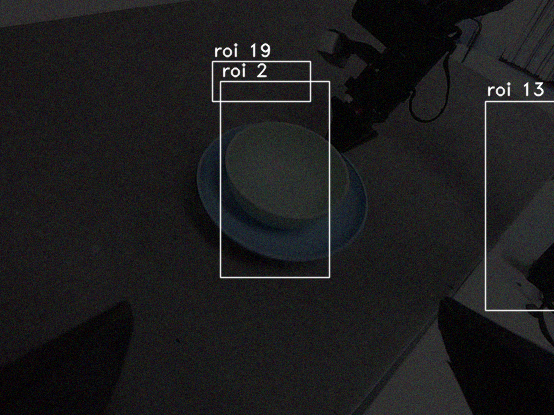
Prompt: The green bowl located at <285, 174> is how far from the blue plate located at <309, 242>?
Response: ~4.0 inches

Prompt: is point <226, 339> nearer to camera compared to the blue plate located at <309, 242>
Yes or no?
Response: yes

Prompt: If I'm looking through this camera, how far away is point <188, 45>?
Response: ~30.6 inches

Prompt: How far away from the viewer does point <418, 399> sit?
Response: ~15.4 inches

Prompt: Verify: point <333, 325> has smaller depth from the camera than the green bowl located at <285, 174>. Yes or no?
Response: yes

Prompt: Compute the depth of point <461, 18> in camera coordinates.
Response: ~18.0 inches

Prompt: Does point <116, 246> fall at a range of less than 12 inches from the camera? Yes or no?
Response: no

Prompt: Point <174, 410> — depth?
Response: ~13.5 inches

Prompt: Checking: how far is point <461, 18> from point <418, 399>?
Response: ~16.0 inches

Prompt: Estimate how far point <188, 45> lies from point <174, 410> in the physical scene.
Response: ~25.3 inches

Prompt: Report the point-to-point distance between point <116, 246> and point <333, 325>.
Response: ~9.5 inches

